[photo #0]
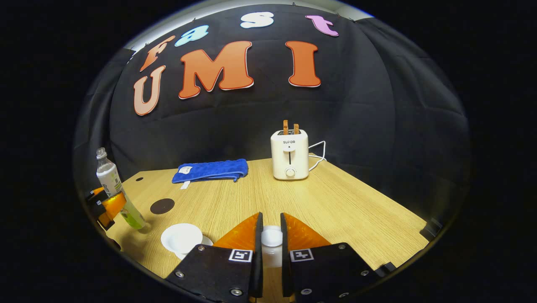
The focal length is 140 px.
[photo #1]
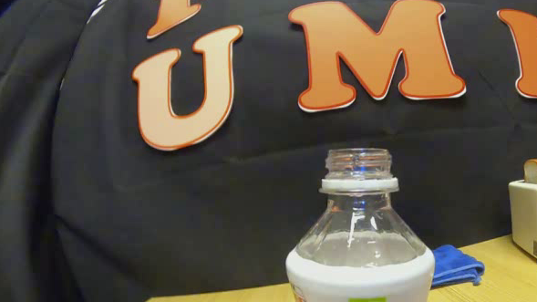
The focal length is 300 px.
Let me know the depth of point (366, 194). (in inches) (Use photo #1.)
4.1
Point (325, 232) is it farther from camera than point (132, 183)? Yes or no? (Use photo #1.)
No.
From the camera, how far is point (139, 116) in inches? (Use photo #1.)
28.4
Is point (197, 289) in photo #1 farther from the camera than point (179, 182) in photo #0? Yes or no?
Yes.
